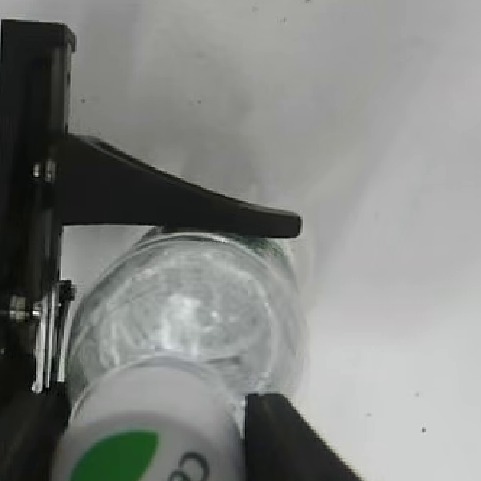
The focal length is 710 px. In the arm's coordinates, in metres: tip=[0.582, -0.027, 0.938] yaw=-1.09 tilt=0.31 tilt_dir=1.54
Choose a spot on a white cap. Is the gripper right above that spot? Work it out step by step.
White cap: at (148, 480)
Going straight down, the gripper lands at: (151, 448)
Offset right in the picture ~ 0.004 m
Offset up in the picture ~ 0.004 m
Picture right, in the arm's axes = (cos(yaw), sin(yaw)) = (cos(-1.09), sin(-1.09)) = (0.462, -0.887)
Picture up, in the arm's axes = (-sin(yaw), cos(yaw)) = (0.887, 0.462)
Move = offset right * picture right + offset up * picture up = 0.004 * (0.462, -0.887) + 0.004 * (0.887, 0.462) = (0.005, -0.002) m
Target = tip + move = (0.582, -0.027) + (0.005, -0.002) = (0.587, -0.029) m
Length of the move = sqrt(0.005**2 + (-0.002)**2) = 0.005 m
Lined up (within 0.02 m)? 0.005 < 0.02, so yes
